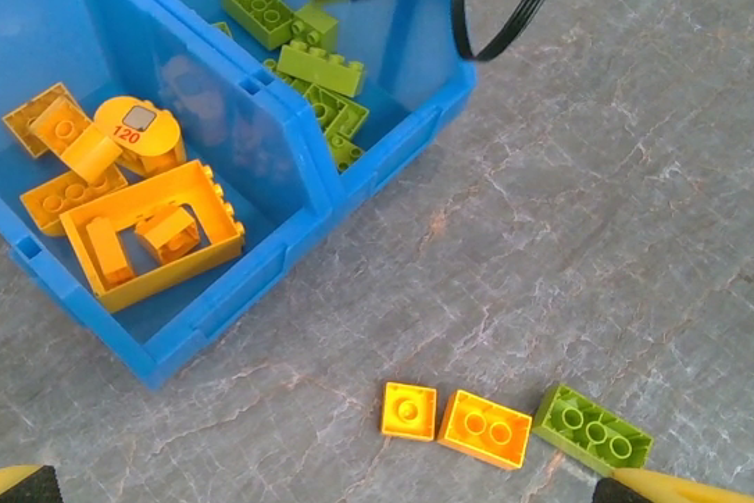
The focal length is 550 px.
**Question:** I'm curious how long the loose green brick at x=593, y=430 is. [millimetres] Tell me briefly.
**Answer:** around 67 millimeters

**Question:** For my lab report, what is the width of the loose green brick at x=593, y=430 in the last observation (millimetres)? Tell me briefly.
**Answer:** Best guess: 36 millimeters.

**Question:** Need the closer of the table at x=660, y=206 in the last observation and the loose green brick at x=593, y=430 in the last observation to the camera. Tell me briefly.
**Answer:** The loose green brick, it seems.

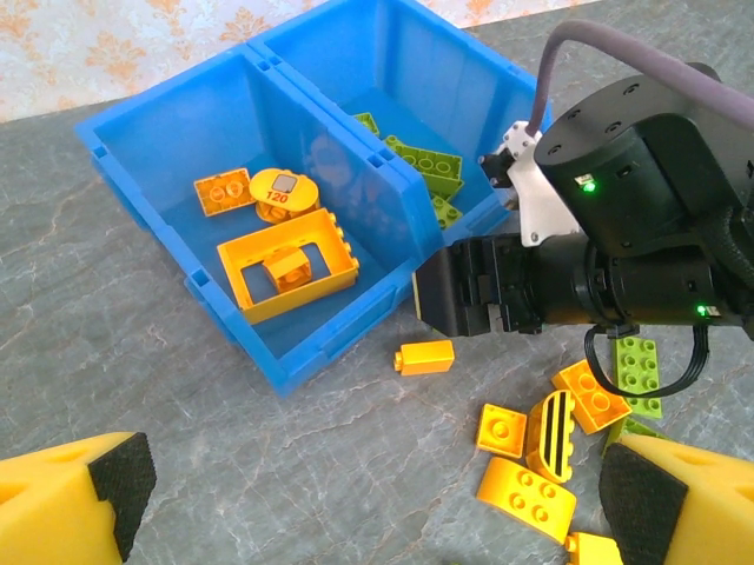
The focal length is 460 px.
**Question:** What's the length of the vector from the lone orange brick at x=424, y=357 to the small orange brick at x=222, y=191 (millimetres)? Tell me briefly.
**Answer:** About 233 millimeters.

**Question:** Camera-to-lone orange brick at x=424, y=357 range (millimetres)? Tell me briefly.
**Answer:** 345 millimeters, roughly.

